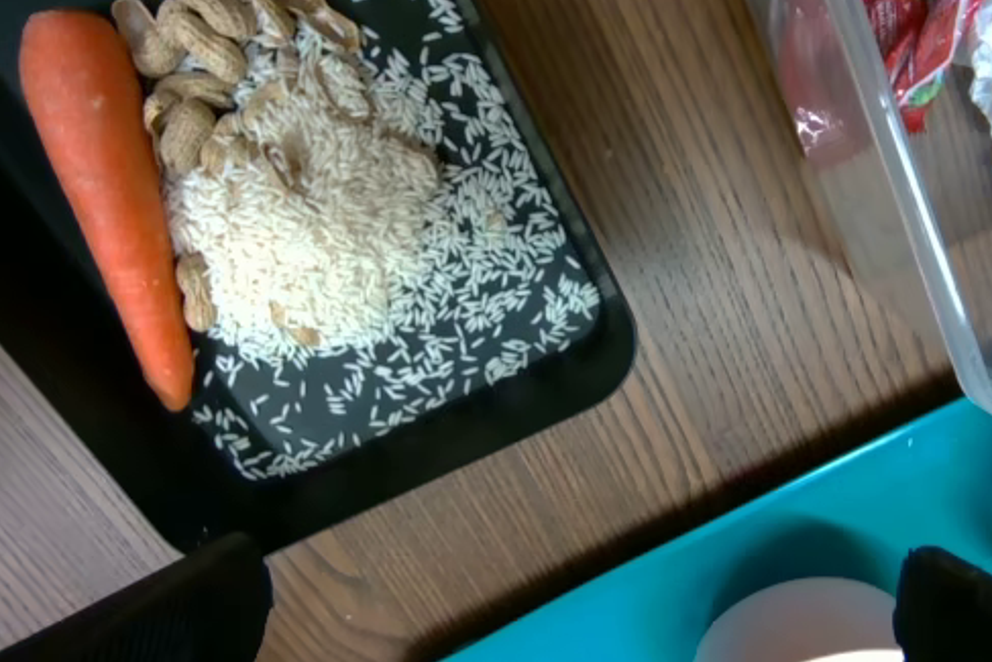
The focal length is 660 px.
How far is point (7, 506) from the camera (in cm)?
27.8
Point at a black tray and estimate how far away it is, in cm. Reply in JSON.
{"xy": [9, 255], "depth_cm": 22.4}
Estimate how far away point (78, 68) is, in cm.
19.7
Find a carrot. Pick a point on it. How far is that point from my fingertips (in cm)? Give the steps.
Where the fingertips would meet: pixel (578, 571), depth ≈ 9.5 cm
Carrot: pixel (82, 92), depth ≈ 19.8 cm
Forward = object depth - fingertip depth = 19.8 - 9.5 = 10.3 cm
Right of the fingertips ≈ -15.1 cm
Down from the fingertips ≈ -10.8 cm
Distance = sqrt(forward^2 + right^2 + down^2) = sqrt(10.3^2 + (-15.1)^2 + (-10.8)^2) = 21.2 cm
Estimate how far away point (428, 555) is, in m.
0.29
